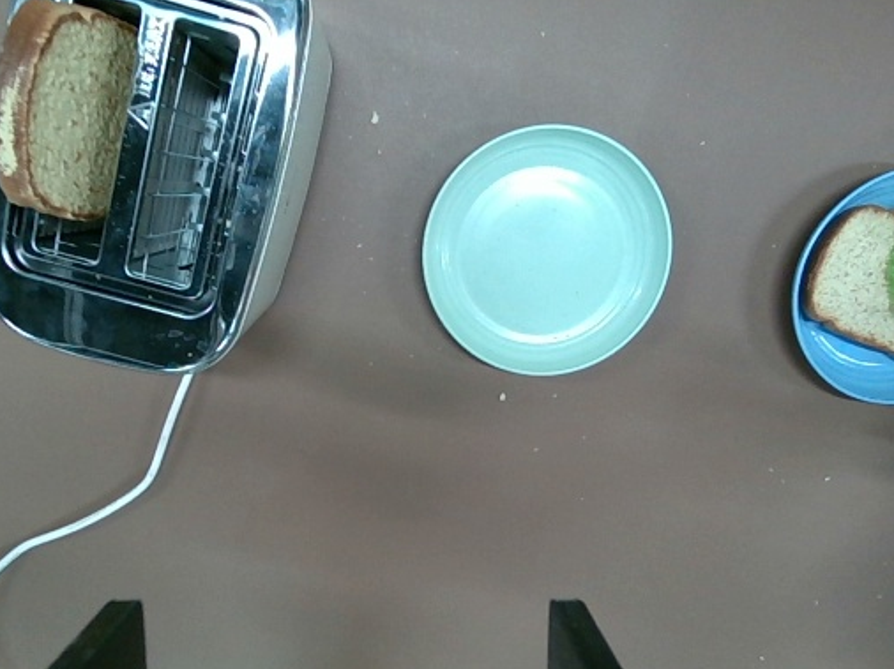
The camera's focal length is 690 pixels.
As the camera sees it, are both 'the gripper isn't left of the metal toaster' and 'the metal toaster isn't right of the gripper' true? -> Yes
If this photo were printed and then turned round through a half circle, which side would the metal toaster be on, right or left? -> Right
